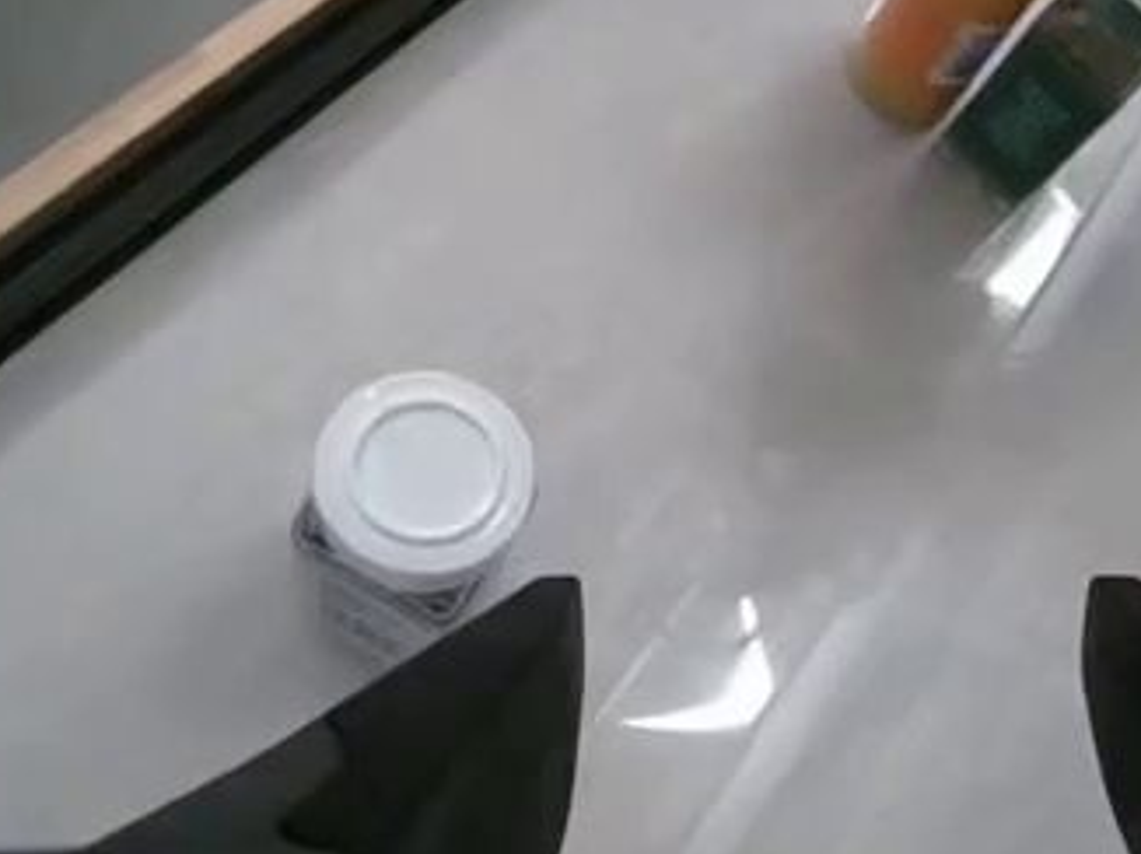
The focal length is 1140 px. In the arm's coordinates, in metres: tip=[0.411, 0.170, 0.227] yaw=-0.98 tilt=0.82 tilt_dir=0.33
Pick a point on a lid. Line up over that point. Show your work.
Lid: pixel (421, 446)
Where the gripper would land: (552, 849)
Offset right in the picture ≈ -0.046 m
Offset up in the picture ≈ 0.068 m
Picture right, in the arm's axes = (cos(yaw), sin(yaw)) = (cos(-0.98), sin(-0.98)) = (0.557, -0.830)
Picture up, in the arm's axes = (-sin(yaw), cos(yaw)) = (0.830, 0.557)
Move = offset right × picture right + offset up × picture up = -0.046 × (0.557, -0.830) + 0.068 × (0.830, 0.557) = (0.031, 0.076) m
New position = tip + move = (0.411, 0.170) + (0.031, 0.076) = (0.442, 0.246) m
Length of the move = √(0.031² + 0.076²) = 0.082 m
Already lined up (within 0.02 m)? 0.082 ≥ 0.02, so no
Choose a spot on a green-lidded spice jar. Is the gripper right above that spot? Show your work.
Green-lidded spice jar: pixel (1128, 12)
Where the gripper would land: (552, 849)
Offset right in the picture ≈ 0.157 m
Offset up in the picture ≈ 0.254 m
Picture right, in the arm's axes = (cos(yaw), sin(yaw)) = (cos(-0.98), sin(-0.98)) = (0.557, -0.830)
Picture up, in the arm's axes = (-sin(yaw), cos(yaw)) = (0.830, 0.557)
Move = offset right × picture right + offset up × picture up = 0.157 × (0.557, -0.830) + 0.254 × (0.830, 0.557) = (0.298, 0.011) m
New position = tip + move = (0.411, 0.170) + (0.298, 0.011) = (0.709, 0.181) m
Length of the move = √(0.298² + 0.011²) = 0.298 m
Lined up (within 0.02 m)? 0.298 ≥ 0.02, so no
